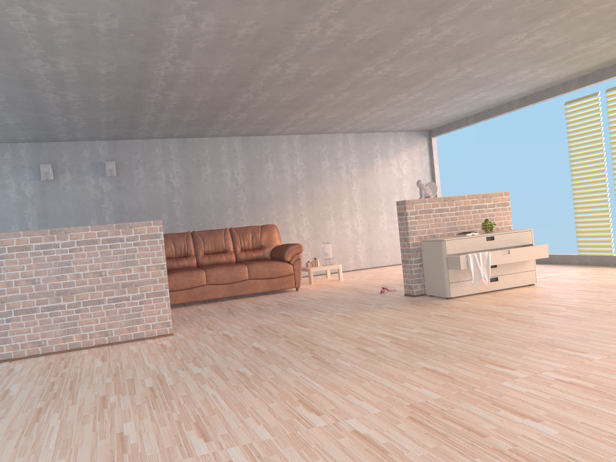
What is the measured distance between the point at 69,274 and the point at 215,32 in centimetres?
237

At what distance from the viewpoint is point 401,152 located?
9976mm

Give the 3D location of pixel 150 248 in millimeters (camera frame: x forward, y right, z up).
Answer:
(4813, -1419, -155)

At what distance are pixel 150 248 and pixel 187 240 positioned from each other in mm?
2754

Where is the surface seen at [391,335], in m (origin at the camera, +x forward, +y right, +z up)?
(4.00, 0.63, -0.78)

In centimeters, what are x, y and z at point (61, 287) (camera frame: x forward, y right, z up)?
(454, -210, -48)

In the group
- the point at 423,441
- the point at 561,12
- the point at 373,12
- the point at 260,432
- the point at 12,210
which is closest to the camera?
the point at 423,441

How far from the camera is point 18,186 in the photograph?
7700 millimetres

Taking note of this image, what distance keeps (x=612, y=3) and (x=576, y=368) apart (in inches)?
129

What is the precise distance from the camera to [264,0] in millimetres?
3727

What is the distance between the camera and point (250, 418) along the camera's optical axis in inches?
98.6

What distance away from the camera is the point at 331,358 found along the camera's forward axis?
3.49 metres

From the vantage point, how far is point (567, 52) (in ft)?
18.8

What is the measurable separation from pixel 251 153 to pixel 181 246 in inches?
89.4

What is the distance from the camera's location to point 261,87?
19.6 ft

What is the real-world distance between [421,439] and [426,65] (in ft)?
14.9

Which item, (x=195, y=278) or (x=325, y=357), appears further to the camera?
(x=195, y=278)

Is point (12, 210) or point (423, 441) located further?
point (12, 210)

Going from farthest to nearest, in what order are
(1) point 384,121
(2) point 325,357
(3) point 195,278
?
1. (1) point 384,121
2. (3) point 195,278
3. (2) point 325,357

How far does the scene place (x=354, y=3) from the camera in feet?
12.8

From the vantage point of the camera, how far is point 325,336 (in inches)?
165

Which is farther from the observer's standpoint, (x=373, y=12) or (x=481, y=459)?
(x=373, y=12)

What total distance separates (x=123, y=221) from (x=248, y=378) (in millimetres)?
5681
